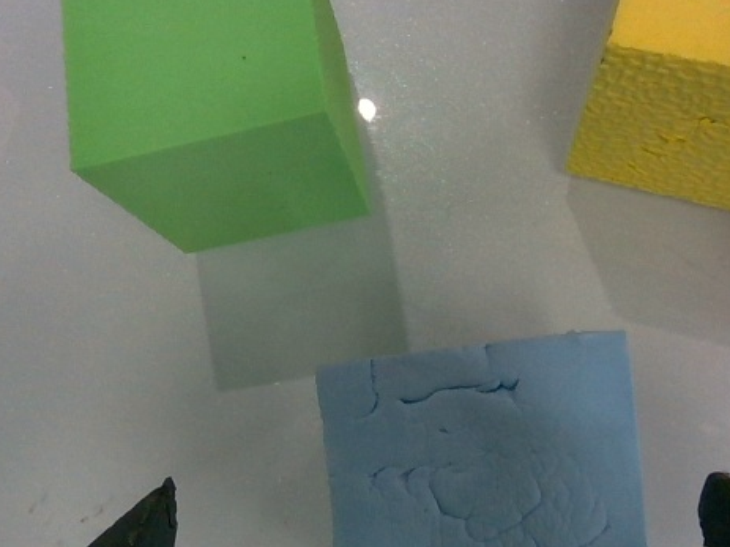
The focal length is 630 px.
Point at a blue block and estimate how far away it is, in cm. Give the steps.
Location: (483, 464)
Endpoints: (333, 519), (640, 495)
Size in pixels = sqrt((640 - 333)^2 + (519 - 495)^2) = 308 px
Actual size ≈ 5.6 cm
Depth = focal length * actual size / size in pixels = 630 * 5.6 / 308 = 11.5 cm
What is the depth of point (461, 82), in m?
0.21
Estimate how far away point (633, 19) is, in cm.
13.5
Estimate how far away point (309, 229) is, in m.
0.21
